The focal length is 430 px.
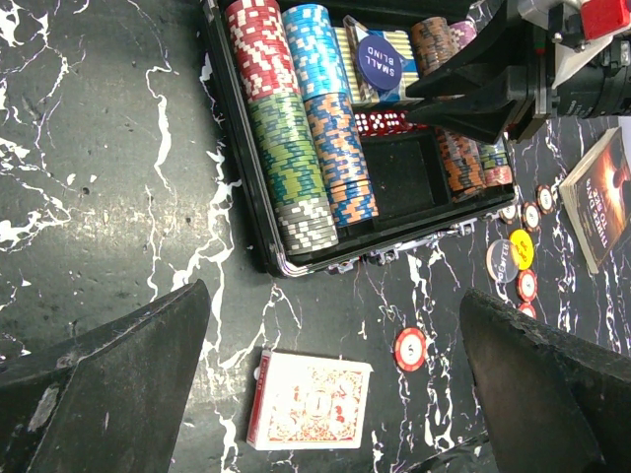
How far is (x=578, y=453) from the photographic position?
73mm

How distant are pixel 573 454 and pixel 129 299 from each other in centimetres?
25.7

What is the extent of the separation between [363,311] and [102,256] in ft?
0.68

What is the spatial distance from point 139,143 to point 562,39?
0.26 metres

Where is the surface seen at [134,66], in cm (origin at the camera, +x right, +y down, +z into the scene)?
(-12.0, -11.3, 28.8)

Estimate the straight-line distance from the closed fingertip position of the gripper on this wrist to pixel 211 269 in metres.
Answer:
0.17

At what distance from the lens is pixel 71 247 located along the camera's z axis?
258mm

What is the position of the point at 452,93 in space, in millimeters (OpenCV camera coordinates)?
(116, -122, 356)

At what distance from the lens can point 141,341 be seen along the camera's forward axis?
10.2cm

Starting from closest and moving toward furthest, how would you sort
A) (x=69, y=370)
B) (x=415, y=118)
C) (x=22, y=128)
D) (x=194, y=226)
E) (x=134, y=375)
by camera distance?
(x=69, y=370), (x=134, y=375), (x=22, y=128), (x=194, y=226), (x=415, y=118)

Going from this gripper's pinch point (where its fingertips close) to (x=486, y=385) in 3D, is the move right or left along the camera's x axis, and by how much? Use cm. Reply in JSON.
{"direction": "right", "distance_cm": 4.3}

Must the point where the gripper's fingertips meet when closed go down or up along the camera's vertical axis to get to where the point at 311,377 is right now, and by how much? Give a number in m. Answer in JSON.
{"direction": "down", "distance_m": 0.085}

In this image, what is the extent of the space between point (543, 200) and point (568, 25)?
1.229 ft

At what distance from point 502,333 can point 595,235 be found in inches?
23.96

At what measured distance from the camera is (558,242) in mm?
555

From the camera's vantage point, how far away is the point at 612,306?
0.63 metres

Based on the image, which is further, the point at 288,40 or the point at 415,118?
the point at 415,118

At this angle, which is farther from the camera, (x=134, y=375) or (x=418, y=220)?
(x=418, y=220)

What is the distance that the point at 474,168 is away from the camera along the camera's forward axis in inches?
15.49

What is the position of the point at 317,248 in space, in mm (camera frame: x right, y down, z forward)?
(2, 9, 291)

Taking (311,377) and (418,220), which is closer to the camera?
(311,377)

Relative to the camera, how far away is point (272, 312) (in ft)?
1.06

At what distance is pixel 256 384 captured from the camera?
1.018 ft

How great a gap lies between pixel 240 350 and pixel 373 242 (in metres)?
0.13

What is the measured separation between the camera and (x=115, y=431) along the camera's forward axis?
0.295ft

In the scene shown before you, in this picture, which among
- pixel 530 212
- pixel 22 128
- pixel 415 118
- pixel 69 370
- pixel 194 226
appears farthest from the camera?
pixel 530 212

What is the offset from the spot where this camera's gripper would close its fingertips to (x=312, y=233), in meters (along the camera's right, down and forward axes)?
(-0.007, -0.022, 0.142)
